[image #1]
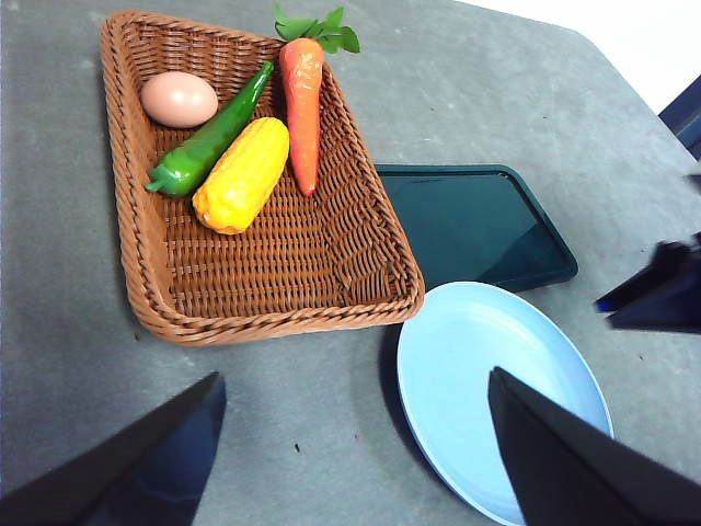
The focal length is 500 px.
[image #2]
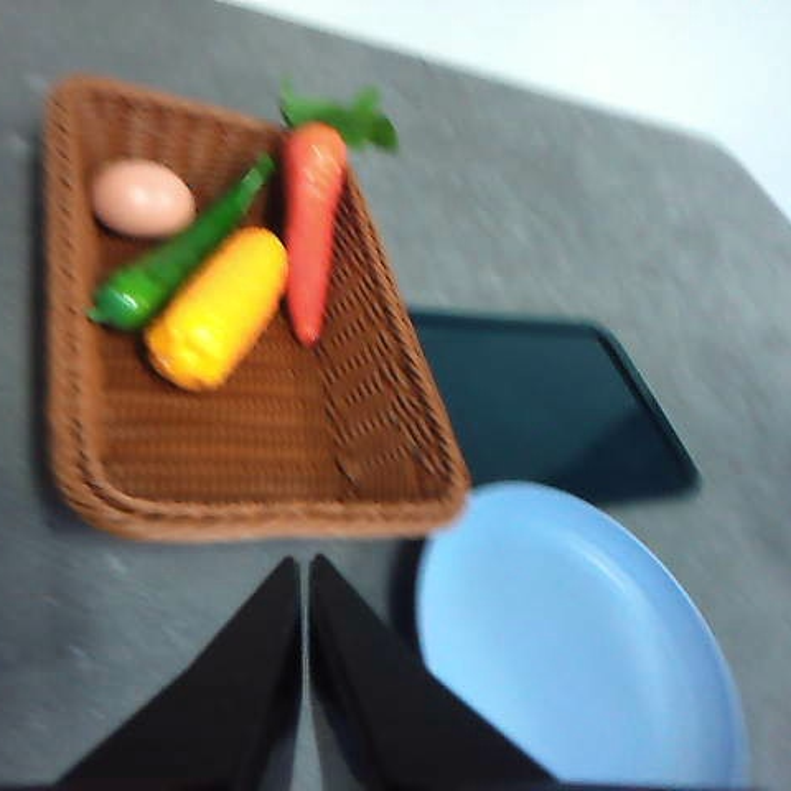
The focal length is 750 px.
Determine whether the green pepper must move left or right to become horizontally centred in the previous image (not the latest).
right
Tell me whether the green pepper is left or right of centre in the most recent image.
left
